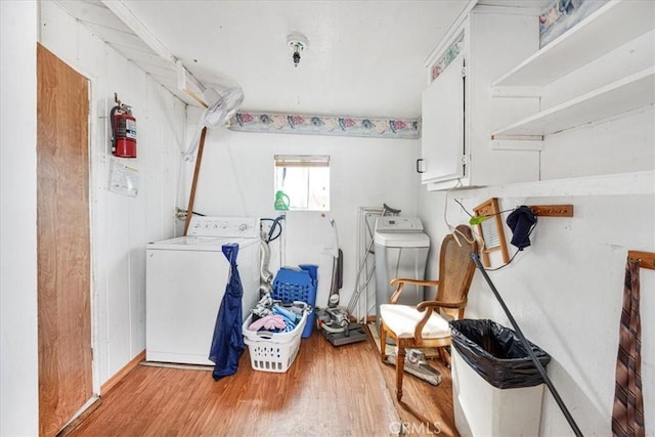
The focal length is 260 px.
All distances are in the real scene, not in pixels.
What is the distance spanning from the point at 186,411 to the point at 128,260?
1.10 metres

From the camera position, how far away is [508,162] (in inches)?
53.2

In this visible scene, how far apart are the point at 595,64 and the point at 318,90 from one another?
5.69 feet

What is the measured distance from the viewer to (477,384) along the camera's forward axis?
1.24 meters

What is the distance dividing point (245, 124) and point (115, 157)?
1.31 metres

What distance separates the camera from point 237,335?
197 cm

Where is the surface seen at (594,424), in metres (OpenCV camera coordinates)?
(1.03, 0.80, 1.03)

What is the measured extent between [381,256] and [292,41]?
1806 mm

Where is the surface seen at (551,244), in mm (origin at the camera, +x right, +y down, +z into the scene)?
(1019, 117, 1207)

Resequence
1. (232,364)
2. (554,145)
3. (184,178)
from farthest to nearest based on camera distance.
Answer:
1. (184,178)
2. (232,364)
3. (554,145)

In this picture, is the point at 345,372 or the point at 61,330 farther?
the point at 345,372

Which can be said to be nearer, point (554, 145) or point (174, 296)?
point (554, 145)

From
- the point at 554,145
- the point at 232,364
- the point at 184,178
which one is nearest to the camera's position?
the point at 554,145

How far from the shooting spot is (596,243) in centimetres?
101

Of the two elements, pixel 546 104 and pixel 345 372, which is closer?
pixel 546 104

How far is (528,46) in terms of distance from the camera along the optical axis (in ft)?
4.39

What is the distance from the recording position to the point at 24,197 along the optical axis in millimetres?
537

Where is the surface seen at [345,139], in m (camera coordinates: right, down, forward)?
(0.19, -0.86, 2.88)

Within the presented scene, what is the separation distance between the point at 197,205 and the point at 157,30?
5.25 ft

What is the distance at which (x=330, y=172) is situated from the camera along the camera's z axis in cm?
288

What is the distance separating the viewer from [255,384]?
1.84 m

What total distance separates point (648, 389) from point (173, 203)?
3108 millimetres

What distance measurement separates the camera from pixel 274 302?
96.7 inches
